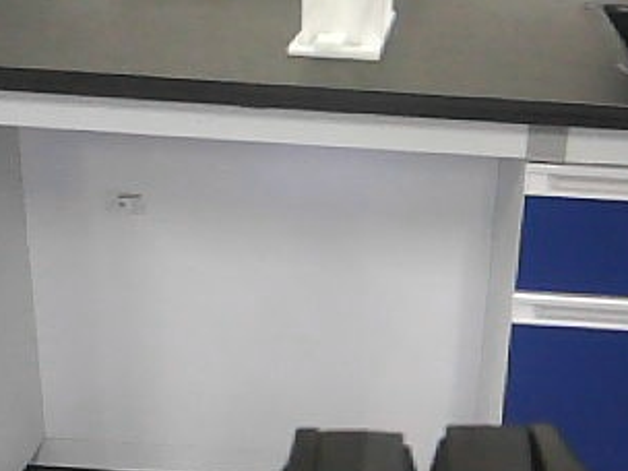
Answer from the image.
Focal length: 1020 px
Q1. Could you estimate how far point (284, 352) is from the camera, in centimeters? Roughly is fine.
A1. 154 centimeters

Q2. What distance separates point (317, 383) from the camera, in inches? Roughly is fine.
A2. 61 inches

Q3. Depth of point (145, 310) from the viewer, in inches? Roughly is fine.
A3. 61 inches

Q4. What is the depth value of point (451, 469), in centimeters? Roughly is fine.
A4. 10 centimeters

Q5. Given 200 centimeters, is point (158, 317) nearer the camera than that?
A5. yes

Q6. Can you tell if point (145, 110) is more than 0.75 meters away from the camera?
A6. yes

